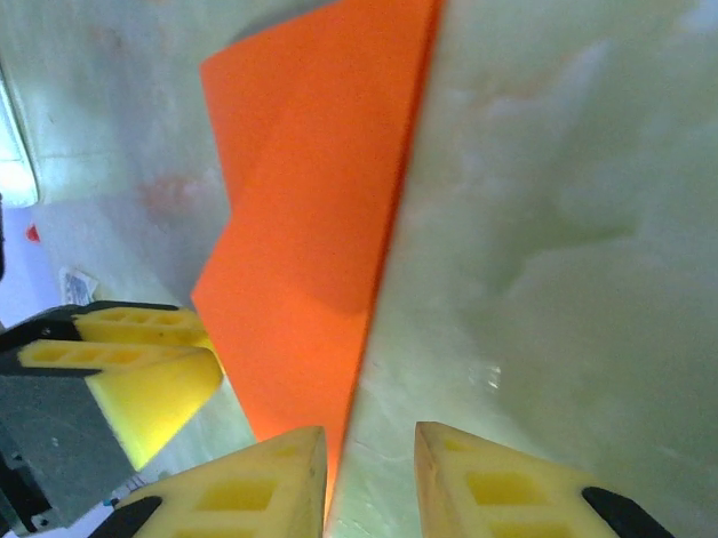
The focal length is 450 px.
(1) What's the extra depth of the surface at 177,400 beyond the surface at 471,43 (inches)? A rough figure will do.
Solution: It's 3 inches farther away.
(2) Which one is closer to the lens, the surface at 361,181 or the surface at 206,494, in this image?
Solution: The surface at 206,494 is closer.
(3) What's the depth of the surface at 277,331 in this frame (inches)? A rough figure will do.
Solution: Depth: 6 inches.
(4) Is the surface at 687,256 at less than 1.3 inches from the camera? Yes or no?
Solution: no
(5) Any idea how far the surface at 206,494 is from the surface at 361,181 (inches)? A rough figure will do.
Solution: Close to 3 inches.
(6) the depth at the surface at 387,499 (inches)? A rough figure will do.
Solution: 5 inches, roughly.
